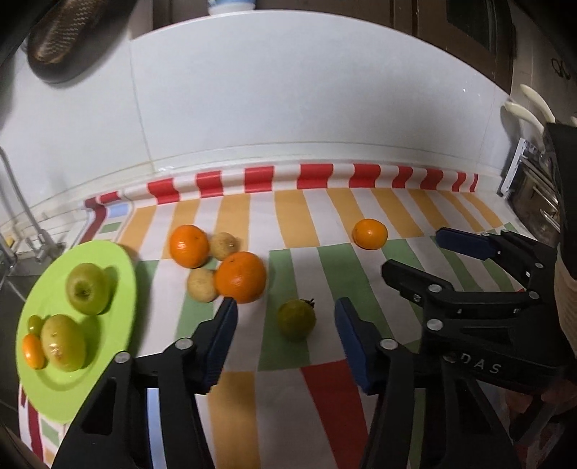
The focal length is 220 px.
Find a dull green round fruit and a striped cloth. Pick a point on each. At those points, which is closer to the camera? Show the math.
Dull green round fruit: at (295, 316), depth ≈ 14.6 cm
Striped cloth: at (285, 404), depth ≈ 12.0 cm
Comparison: 12.0 < 14.6
Answer: striped cloth
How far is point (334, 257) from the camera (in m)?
0.214
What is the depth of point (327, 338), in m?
0.155
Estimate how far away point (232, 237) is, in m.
0.207
